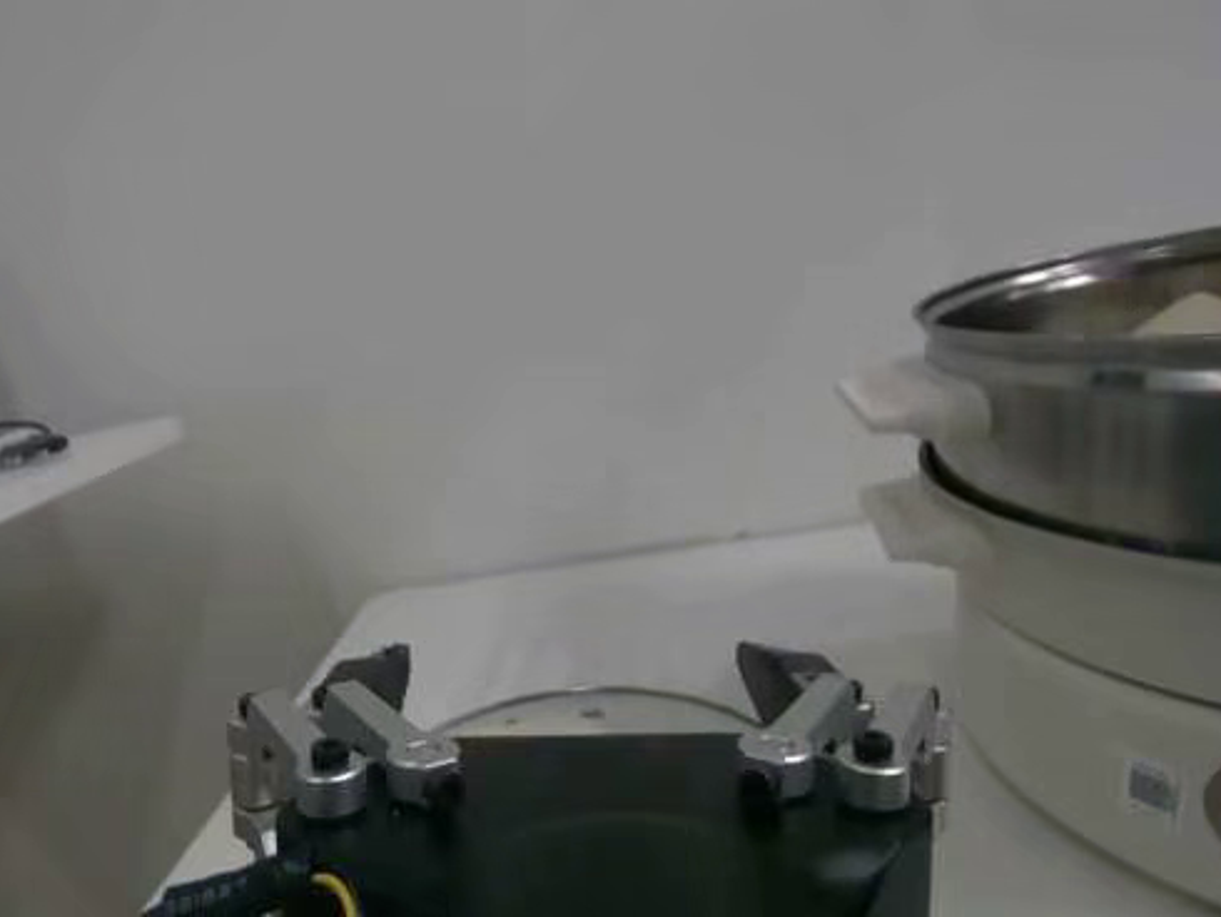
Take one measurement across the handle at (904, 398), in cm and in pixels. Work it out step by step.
Actual span ≈ 6.1 cm
Endpoints: (843, 398), (988, 398)
Span in the image = 988 - 843 = 145 px
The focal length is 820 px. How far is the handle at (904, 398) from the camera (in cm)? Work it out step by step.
Distance from the camera = focal length × actual span / span in the image = 820 × 6.1 / 145 = 34.5 cm
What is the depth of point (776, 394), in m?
0.703
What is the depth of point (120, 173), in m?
0.716
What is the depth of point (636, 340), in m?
0.704
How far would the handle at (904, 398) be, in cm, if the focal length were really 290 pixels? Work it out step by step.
Distance from the camera = focal length × actual span / span in the image = 290 × 6.1 / 145 = 12.2 cm
